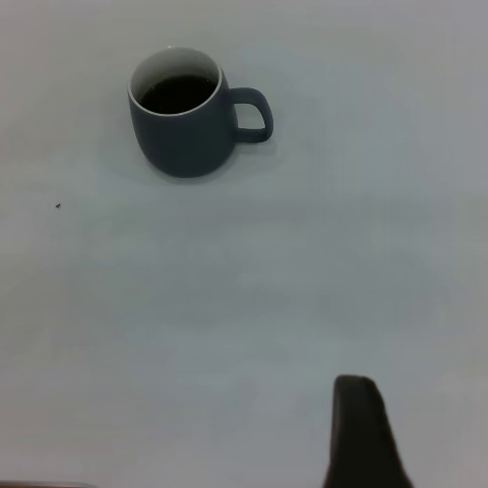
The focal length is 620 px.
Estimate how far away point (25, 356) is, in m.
0.51
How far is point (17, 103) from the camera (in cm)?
63.8
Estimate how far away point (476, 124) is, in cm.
58.8
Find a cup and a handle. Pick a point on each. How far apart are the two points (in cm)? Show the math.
Cup: at (188, 142), depth: about 54.8 cm
Handle: at (240, 96), depth: about 55.8 cm
Offset in the image plane: about 6.4 cm
Depth offset = 55.8 - 54.8 = 1.0 cm
Straight-line distance = sqrt(offset in the image plane^2 + depth offset^2) = sqrt(6.4^2 + 1.0^2) = 6.5 cm
